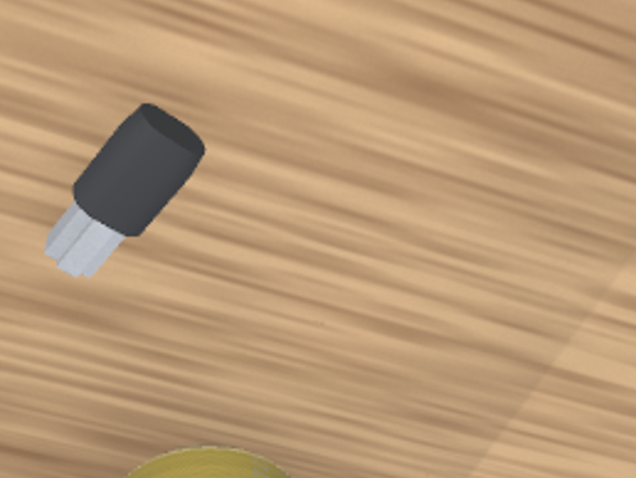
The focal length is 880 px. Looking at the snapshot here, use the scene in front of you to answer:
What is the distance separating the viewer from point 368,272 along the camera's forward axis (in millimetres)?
207

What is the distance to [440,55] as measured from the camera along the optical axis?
0.178 meters

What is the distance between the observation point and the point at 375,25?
172 millimetres

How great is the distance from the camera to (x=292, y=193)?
19.1cm

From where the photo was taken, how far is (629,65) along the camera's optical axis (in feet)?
0.611

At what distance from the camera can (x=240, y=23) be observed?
0.166 metres

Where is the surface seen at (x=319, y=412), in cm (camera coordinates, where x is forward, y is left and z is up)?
(23.2, 0.0, -4.5)

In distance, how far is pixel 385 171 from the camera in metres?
0.191

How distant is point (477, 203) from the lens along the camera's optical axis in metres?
0.200
